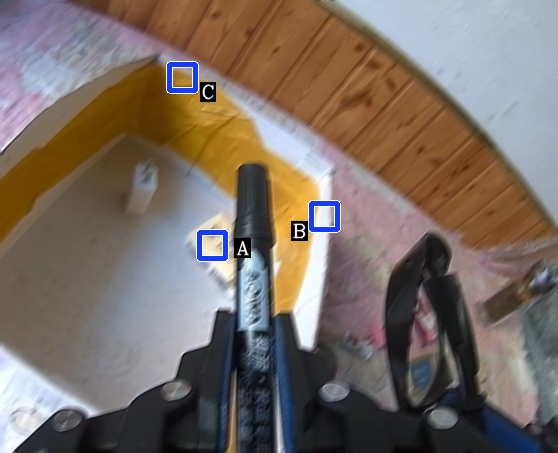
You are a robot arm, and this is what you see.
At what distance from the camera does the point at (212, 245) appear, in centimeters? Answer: 32.2 cm.
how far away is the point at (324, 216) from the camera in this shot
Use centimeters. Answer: 30.1 cm.
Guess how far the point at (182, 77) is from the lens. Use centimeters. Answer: 31.5 cm.
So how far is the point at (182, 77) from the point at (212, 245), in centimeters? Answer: 16.6 cm.
